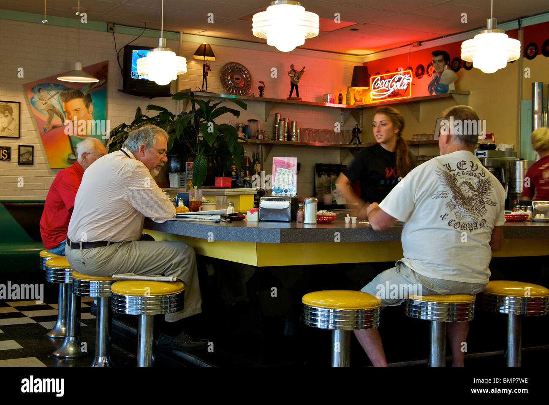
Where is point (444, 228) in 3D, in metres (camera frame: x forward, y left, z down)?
(2.89, -0.84, 0.13)

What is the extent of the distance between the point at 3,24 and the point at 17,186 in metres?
2.02

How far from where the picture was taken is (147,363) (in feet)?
10.5

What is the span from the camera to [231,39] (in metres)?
8.54

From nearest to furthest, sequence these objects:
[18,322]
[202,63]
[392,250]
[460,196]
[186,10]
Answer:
1. [460,196]
2. [392,250]
3. [18,322]
4. [186,10]
5. [202,63]

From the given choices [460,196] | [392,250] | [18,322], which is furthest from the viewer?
[18,322]

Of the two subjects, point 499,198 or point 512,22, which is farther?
point 512,22

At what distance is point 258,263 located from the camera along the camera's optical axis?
3.13 metres

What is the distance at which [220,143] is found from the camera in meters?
6.41

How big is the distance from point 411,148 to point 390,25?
182cm

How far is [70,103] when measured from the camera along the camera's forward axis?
7660mm

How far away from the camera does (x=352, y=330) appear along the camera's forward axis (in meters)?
2.66

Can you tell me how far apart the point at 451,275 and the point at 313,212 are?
86cm

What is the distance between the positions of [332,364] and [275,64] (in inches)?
268

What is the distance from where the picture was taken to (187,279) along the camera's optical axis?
11.7ft

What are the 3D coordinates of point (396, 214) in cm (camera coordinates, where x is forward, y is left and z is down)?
(295, -62, 6)

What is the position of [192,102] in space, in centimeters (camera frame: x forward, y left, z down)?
(669, 94, -115)

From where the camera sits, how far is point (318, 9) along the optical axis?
686 centimetres

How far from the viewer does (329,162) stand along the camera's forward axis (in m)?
9.34

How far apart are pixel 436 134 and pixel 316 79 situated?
2319 mm

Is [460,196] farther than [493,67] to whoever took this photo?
No

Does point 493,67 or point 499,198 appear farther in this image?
point 493,67

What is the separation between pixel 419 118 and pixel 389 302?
19.2ft
